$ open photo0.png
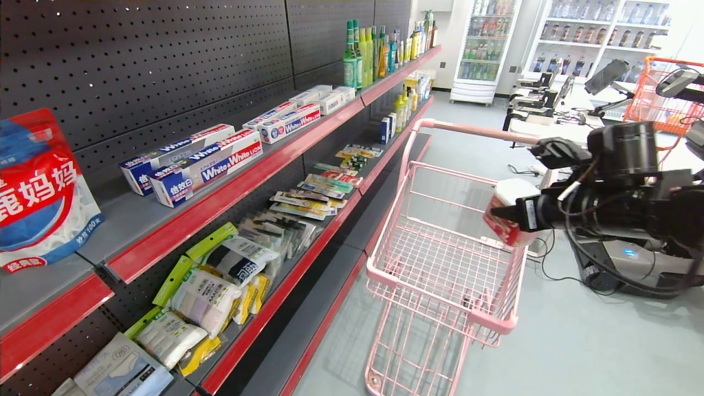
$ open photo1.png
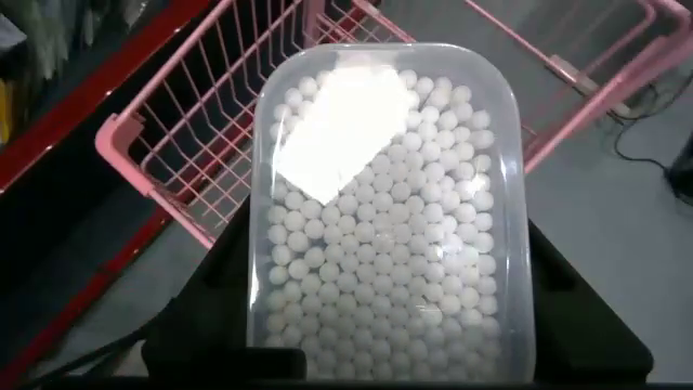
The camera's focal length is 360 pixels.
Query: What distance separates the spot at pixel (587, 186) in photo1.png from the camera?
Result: 41.7 inches
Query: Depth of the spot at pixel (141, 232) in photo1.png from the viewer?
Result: 36.9 inches
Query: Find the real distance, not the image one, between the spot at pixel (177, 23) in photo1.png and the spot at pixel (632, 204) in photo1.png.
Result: 50.8 inches
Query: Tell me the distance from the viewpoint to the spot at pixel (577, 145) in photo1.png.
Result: 42.8 inches
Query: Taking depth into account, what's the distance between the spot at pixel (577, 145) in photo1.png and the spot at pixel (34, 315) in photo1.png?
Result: 62.6 inches
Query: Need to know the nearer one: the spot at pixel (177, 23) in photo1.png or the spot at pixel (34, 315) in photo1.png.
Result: the spot at pixel (177, 23) in photo1.png
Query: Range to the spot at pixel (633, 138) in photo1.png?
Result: 42.8 inches
